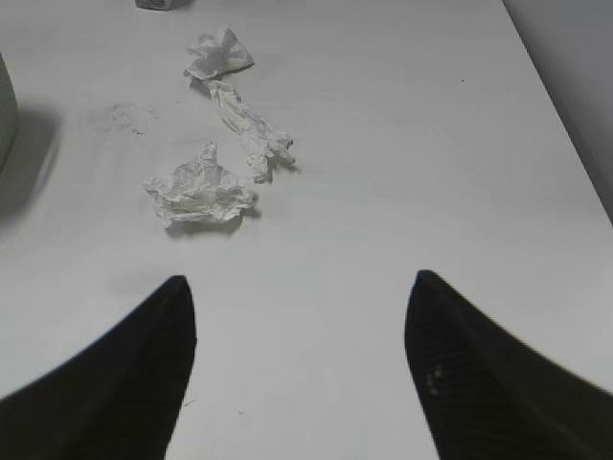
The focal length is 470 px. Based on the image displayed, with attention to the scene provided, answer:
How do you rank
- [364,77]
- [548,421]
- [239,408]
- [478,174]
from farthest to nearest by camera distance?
[364,77] > [478,174] > [239,408] > [548,421]

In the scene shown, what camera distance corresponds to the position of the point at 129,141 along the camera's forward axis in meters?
0.421

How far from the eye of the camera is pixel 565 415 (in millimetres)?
63

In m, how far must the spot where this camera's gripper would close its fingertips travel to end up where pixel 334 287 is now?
0.224

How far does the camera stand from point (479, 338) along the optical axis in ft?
0.284

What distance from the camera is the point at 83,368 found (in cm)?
7.8

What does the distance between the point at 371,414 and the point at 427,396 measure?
0.202m

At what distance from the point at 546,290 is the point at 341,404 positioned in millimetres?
175

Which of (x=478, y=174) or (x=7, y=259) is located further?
(x=478, y=174)

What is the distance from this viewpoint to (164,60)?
49.2 cm

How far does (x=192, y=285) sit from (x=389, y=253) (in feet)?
0.488

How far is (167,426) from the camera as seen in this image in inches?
3.91

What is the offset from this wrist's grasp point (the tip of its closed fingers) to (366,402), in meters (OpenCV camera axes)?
(0.037, 0.094, 0.174)

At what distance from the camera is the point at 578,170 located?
423 millimetres

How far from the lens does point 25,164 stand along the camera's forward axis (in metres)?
0.401

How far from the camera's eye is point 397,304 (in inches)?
13.27

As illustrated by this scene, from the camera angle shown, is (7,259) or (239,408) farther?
(7,259)

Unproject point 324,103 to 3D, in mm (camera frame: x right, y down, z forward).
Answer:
(15, -108, 463)

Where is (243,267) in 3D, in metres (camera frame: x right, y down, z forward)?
(-0.048, 0.041, 0.349)

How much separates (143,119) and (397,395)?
1.059 feet

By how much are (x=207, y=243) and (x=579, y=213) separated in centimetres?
30.5

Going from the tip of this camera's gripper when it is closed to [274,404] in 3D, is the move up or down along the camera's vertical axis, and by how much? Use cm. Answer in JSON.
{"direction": "down", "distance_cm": 9.4}

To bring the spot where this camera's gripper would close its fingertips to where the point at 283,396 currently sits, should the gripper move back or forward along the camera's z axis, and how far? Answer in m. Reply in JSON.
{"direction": "forward", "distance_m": 0.175}

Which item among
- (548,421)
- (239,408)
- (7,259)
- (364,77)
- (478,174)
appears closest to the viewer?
(548,421)

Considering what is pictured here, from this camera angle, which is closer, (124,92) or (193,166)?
(193,166)

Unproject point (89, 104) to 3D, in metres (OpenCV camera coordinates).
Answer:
(-0.207, -0.102, 0.447)
